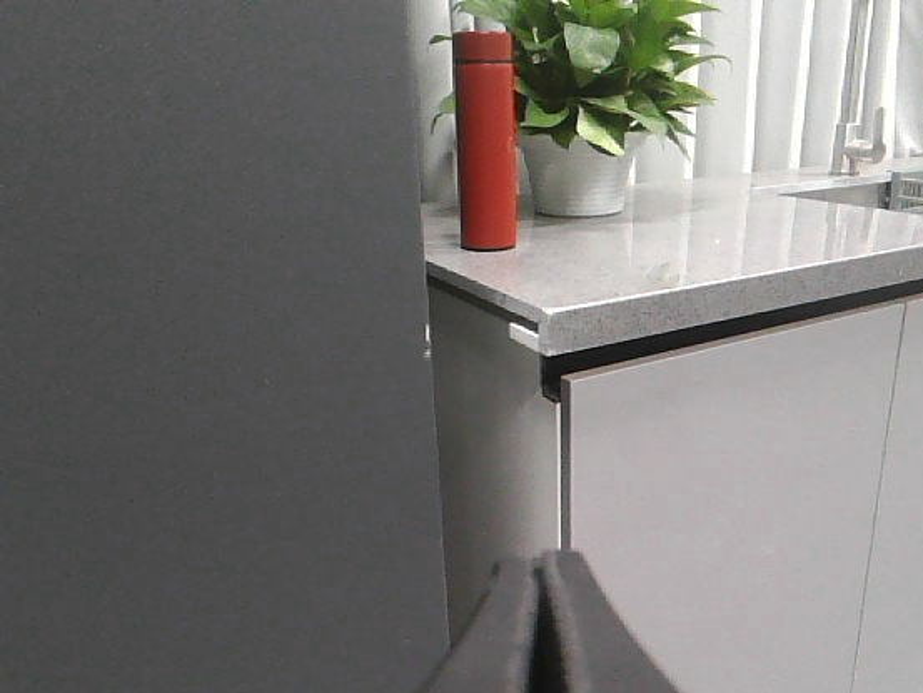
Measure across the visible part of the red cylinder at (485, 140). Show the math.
Physical span ≈ 6.5 cm
Opposite edges: (458, 141), (515, 139)
Apparent span = √((515 − 458)² + (141 − 139)²) = 57 px
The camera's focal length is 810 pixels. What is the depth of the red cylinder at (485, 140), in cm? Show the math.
Depth = focal length × physical span / apparent span = 810 × 6.5 / 57 = 92.4 cm
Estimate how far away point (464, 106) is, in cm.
91.5
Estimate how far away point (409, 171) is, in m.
0.53
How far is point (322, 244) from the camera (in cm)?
51.2
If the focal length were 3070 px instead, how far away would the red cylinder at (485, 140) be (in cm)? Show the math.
Depth = focal length × physical span / apparent span = 3070 × 6.5 / 57 = 350.1 cm
